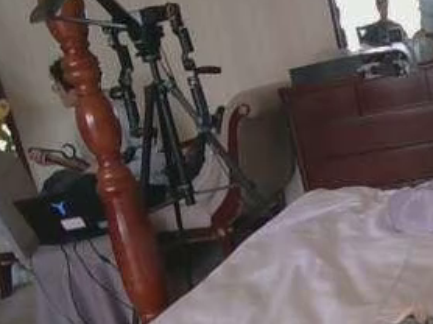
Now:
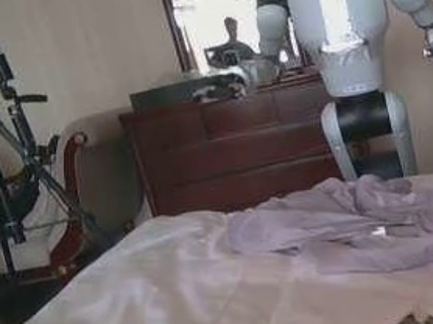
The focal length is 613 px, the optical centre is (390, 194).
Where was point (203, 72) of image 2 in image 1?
[355, 49]
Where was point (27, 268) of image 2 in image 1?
[192, 228]
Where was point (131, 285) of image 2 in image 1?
[296, 255]
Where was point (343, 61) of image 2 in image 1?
out of view
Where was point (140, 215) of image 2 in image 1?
[291, 185]
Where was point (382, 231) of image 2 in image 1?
out of view
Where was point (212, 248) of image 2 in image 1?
[372, 224]
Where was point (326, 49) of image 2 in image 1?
out of view
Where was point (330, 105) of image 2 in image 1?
out of view
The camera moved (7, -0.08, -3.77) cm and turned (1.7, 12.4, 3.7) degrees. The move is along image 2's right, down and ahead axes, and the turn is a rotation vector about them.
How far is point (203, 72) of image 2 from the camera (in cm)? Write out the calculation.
In image 1: (355, 49)
Lens distortion: small
Without the rotation = (355, 49) rotated by (-1.7, -12.4, -3.7) degrees = (210, 70)
Disparity in x = 210 - 203 = 7 px, too small to triangulate
Estimated depth ≈ 338.7 cm
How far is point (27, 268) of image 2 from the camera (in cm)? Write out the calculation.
In image 1: (192, 228)
Lens distortion: small
Without the rotation = (192, 228) rotated by (-1.7, -12.4, -3.7) degrees = (35, 269)
Disparity in x = 35 - 27 = 8 px, too small to triangulate
Estimated depth ≈ 290.9 cm
